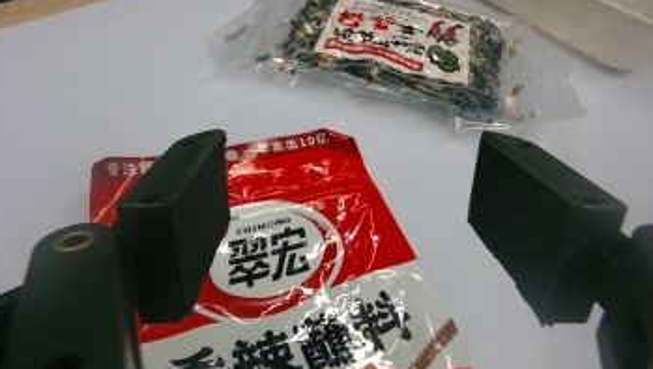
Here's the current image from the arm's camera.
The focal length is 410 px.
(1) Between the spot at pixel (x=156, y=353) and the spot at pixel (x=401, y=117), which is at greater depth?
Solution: spot at pixel (x=401, y=117)
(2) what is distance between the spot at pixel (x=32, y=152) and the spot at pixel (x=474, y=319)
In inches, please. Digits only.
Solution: 10
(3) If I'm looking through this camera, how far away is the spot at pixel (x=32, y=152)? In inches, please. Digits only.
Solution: 9
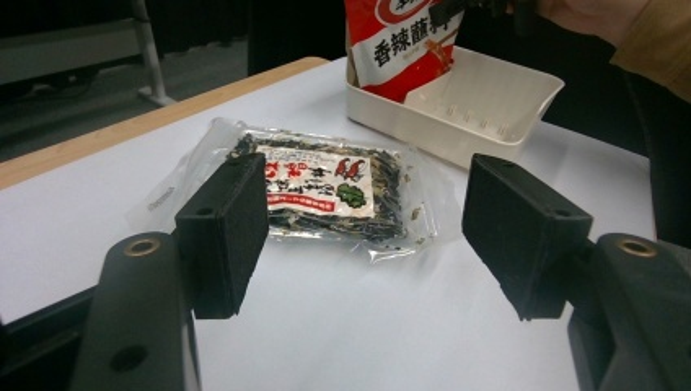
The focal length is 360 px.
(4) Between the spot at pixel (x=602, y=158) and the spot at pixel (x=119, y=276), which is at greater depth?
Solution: spot at pixel (x=602, y=158)
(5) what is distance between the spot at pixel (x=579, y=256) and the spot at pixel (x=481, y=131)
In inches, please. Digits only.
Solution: 17
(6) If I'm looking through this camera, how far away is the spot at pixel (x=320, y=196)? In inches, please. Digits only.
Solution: 12
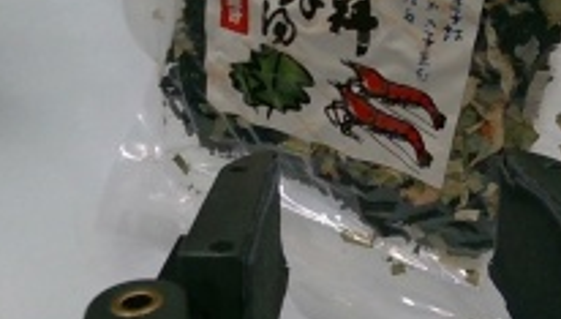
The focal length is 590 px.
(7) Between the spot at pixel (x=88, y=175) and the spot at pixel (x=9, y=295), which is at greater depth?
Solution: spot at pixel (x=88, y=175)
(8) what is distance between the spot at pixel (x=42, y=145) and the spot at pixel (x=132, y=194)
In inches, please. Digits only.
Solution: 3
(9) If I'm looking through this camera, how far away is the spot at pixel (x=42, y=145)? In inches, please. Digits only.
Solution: 14
